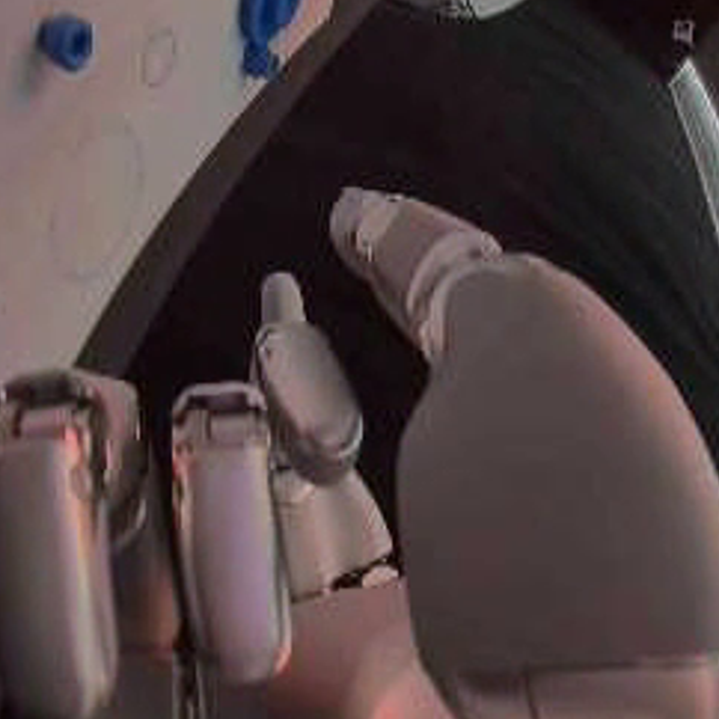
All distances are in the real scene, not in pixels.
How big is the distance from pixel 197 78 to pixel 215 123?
0.156 feet

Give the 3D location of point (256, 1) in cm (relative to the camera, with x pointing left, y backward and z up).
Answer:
(6.6, -20.2, 17.2)

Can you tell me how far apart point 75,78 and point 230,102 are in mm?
155

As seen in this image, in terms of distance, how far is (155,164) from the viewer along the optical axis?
0.203m

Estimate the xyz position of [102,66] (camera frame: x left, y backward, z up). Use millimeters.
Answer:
(107, -129, 93)

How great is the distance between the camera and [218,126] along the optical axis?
25.7 cm

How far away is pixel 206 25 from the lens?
0.183 metres

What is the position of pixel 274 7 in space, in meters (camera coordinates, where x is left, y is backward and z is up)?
(0.058, -0.216, 0.179)

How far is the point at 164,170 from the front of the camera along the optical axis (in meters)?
0.217

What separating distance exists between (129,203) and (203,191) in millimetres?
115

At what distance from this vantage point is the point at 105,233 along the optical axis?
0.184 m

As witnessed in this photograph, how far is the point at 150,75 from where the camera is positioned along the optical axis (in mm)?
161

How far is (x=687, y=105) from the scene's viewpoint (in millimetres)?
1906

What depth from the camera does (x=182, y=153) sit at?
227mm

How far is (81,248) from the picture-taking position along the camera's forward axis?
0.551ft
